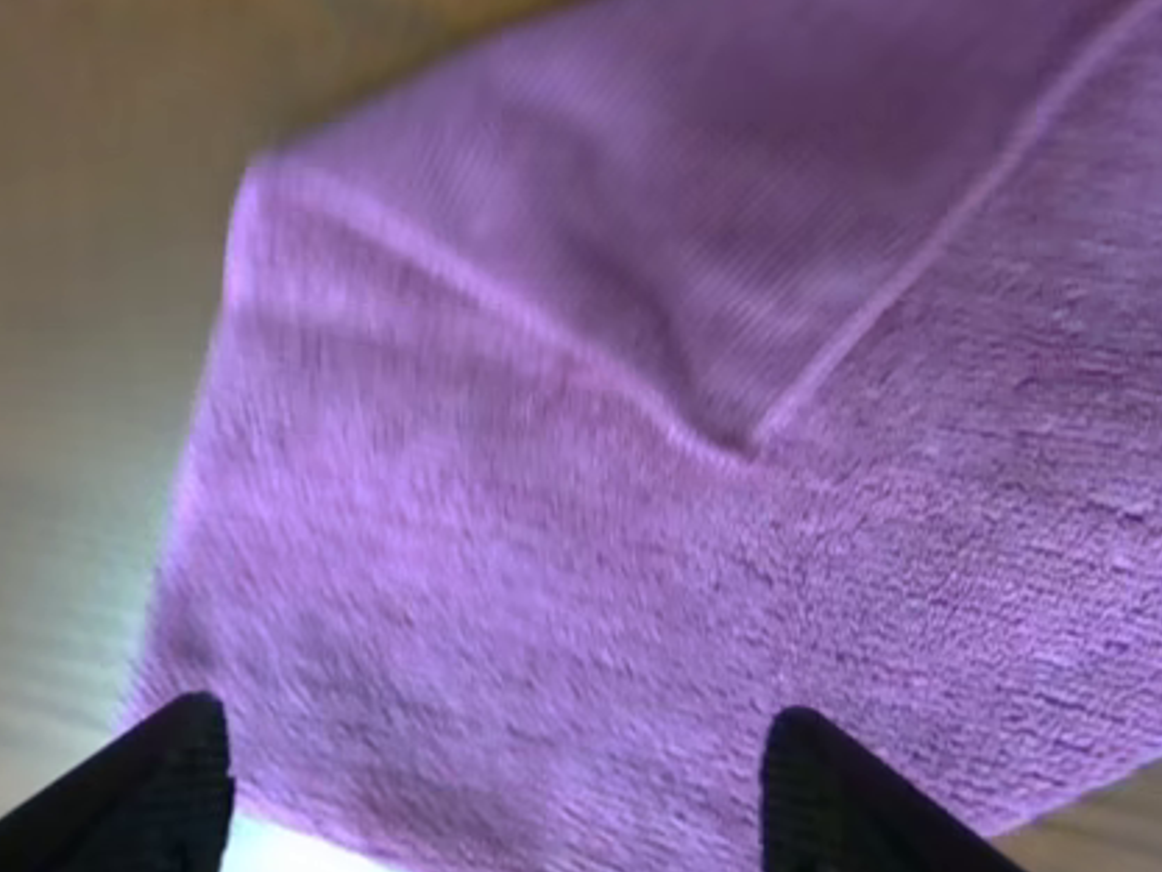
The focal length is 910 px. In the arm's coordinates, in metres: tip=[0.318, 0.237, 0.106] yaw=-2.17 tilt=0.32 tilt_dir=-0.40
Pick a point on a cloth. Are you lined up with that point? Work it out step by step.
Cloth: pixel (801, 366)
Where the gripper would land: (528, 532)
Offset right in the picture ≈ 0.061 m
Offset up in the picture ≈ 0.039 m
Picture right, in the arm's axes = (cos(yaw), sin(yaw)) = (cos(-2.17), sin(-2.17)) = (-0.564, -0.826)
Picture up, in the arm's axes = (-sin(yaw), cos(yaw)) = (0.826, -0.564)
Move = offset right · picture right + offset up · picture up = 0.061 · (-0.564, -0.826) + 0.039 · (0.826, -0.564) = (-0.002, -0.072) m
Goal = tip + move = (0.318, 0.237) + (-0.002, -0.072) = (0.316, 0.165) m
Distance to move = √((-0.002)² + (-0.072)²) = 0.072 m
Lined up (within 0.02 m)? 0.072 ≥ 0.02, so no
